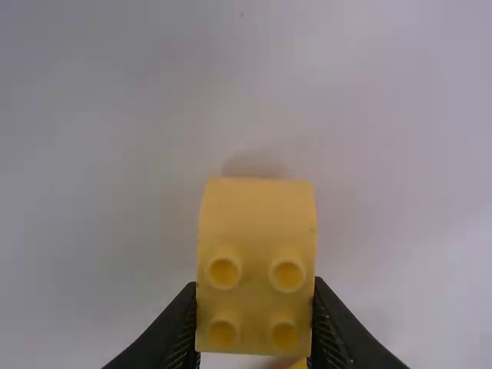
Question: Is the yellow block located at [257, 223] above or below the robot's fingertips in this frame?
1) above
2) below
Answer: 1)

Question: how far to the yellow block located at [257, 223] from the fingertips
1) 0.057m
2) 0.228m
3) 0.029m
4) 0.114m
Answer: 3)

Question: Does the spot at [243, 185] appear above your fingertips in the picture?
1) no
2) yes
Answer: 2)

